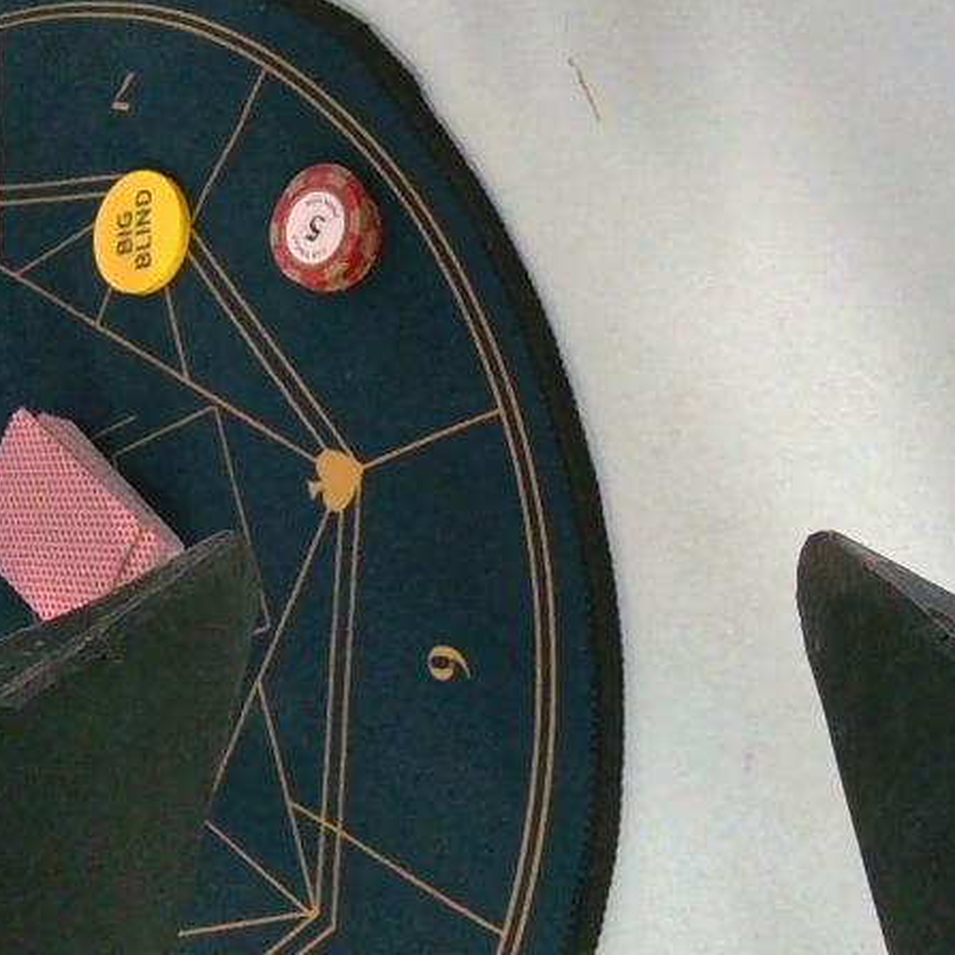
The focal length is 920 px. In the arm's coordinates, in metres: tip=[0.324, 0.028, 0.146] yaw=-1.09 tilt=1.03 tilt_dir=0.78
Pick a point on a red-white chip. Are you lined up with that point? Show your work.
Red-white chip: at (327, 216)
Spot straight below the gripper: (739, 533)
Gap right in the image ≈ -0.135 m
Gap up in the image ≈ 0.110 m
Image right, in the arm's axes = (cos(yaw), sin(yaw)) = (cos(-1.09), sin(-1.09)) = (0.462, -0.887)
Image up, in the arm's axes = (-sin(yaw), cos(yaw)) = (0.887, 0.462)
Move = gap right · image right + gap up · image up = -0.135 · (0.462, -0.887) + 0.110 · (0.887, 0.462) = (0.035, 0.171) m
Target = tip + move = (0.324, 0.028) + (0.035, 0.171) = (0.359, 0.199) m
Distance to move = √(0.035² + 0.171²) = 0.175 m
Lined up (within 0.02 m)? 0.175 ≥ 0.02, so no
